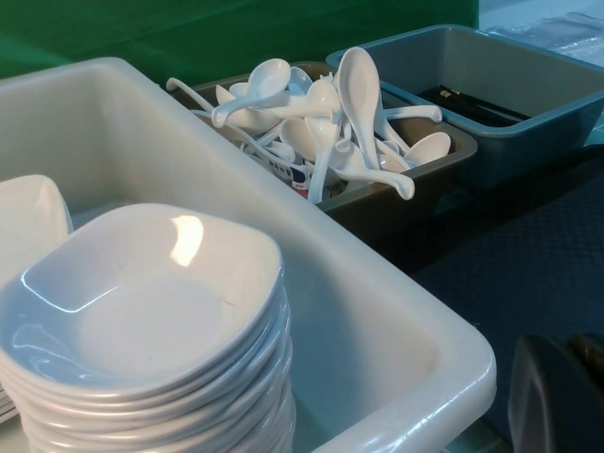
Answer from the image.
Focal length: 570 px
Input: The spot at pixel (335,325) and the spot at pixel (406,252): which one is nearer to the camera?
Output: The spot at pixel (335,325).
Input: What's the distance to the spot at pixel (172,66) from the camera position?
Output: 655 millimeters.
Input: What depth would a depth sensor at the camera report for the spot at pixel (553,367)?
Output: 98 millimeters.
